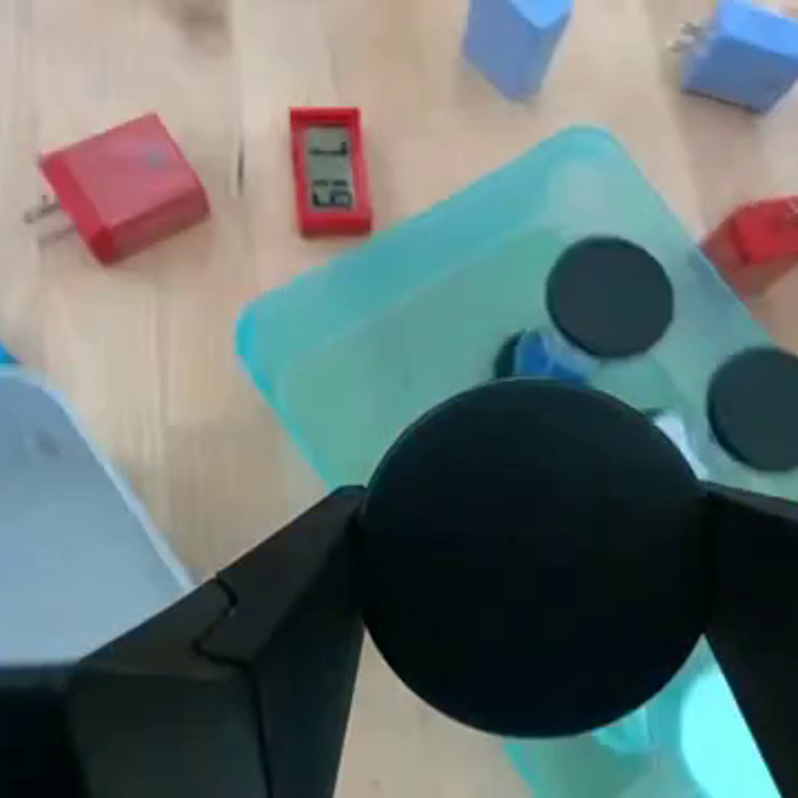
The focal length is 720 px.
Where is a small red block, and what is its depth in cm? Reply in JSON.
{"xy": [125, 185], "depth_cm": 31.1}
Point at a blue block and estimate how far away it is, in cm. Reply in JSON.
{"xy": [750, 56], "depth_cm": 38.3}
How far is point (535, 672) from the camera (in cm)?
9.3
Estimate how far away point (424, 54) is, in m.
0.389
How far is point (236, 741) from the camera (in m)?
0.058
